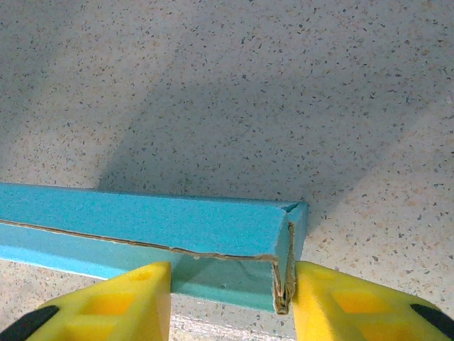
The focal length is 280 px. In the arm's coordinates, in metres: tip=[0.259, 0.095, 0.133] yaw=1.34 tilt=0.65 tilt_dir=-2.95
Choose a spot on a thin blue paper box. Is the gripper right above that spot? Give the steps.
Thin blue paper box: pixel (232, 250)
Going straight down, the gripper lands at: (232, 276)
Error right in the image ≈ 0.006 m
Error up in the image ≈ 0.012 m
Image right, in the arm's axes = (cos(yaw), sin(yaw)) = (cos(1.34), sin(1.34)) = (0.229, 0.973)
Image up, in the arm's axes = (-sin(yaw), cos(yaw)) = (-0.973, 0.229)
Move = error right · image right + error up · image up = 0.006 · (0.229, 0.973) + 0.012 · (-0.973, 0.229) = (-0.010, 0.009) m
Target = tip + move = (0.259, 0.095) + (-0.010, 0.009) = (0.249, 0.104) m
Length of the move = √((-0.010)² + 0.009²) = 0.013 m
Lined up (within 0.02 m)? 0.013 < 0.02, so yes
